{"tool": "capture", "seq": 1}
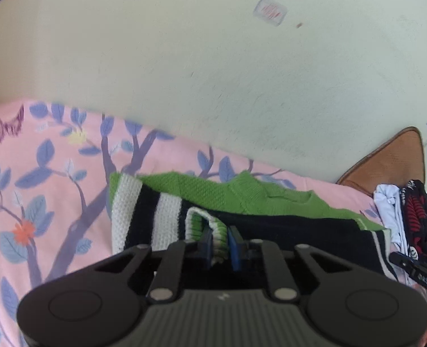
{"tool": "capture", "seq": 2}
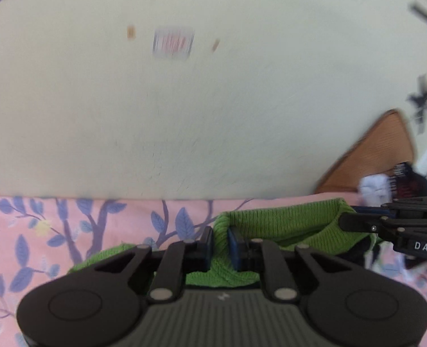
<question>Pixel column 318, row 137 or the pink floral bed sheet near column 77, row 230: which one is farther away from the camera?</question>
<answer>Pixel column 318, row 137</answer>
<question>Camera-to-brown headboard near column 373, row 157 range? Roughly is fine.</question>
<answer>About 30 cm</answer>
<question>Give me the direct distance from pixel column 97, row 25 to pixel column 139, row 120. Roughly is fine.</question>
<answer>About 10 cm</answer>
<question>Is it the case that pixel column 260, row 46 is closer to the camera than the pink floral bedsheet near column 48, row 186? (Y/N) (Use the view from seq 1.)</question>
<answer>N</answer>
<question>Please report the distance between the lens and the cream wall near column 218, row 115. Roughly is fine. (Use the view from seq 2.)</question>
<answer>About 21 cm</answer>
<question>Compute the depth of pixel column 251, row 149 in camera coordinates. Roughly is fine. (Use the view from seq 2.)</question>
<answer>About 25 cm</answer>
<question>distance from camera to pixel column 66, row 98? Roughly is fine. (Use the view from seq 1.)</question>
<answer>About 23 cm</answer>
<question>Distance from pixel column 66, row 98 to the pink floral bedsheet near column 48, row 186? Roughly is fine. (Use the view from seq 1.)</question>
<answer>About 14 cm</answer>
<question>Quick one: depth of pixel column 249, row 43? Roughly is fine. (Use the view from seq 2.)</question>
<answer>About 16 cm</answer>
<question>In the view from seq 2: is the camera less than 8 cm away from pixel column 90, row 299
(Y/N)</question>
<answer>Y</answer>
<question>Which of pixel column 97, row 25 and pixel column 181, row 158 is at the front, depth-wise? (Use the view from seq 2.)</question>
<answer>Pixel column 97, row 25</answer>
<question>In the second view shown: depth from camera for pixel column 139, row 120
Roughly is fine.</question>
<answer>About 19 cm</answer>
